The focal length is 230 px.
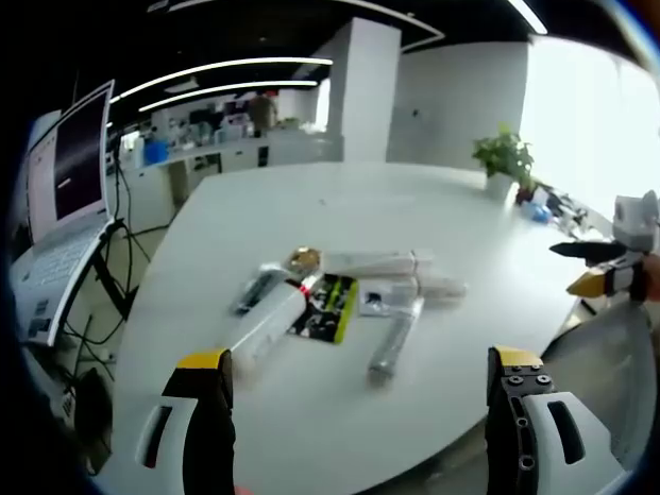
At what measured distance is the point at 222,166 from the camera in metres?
2.01

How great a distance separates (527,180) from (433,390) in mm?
1087

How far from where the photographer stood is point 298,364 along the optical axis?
0.722 ft

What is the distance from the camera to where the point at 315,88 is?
15.032ft

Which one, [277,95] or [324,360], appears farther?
[277,95]

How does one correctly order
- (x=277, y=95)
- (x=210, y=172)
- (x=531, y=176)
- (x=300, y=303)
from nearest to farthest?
(x=300, y=303)
(x=531, y=176)
(x=210, y=172)
(x=277, y=95)

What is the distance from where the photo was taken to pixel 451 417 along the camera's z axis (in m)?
0.15

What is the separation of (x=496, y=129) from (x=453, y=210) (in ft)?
7.27

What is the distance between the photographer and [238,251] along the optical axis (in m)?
0.41

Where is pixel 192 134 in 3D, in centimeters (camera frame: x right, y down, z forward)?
(-274.4, -221.3, 341.5)

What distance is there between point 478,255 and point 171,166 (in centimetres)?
310.8

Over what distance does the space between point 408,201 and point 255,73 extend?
5532mm

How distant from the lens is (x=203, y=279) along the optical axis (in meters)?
0.33

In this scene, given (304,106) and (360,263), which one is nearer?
(360,263)

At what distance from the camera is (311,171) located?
947 millimetres

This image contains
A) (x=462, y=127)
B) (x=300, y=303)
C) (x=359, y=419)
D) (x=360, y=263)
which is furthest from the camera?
(x=462, y=127)

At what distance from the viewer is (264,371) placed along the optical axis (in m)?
0.21

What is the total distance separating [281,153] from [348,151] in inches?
65.80

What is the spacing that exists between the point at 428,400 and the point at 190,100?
6.01 metres

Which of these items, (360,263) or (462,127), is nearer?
(360,263)

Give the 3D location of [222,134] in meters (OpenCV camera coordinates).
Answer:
(-1.590, -1.633, 2.708)

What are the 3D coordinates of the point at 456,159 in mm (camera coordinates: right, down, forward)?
(1598, -1154, 2417)

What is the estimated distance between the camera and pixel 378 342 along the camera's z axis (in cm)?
24.5
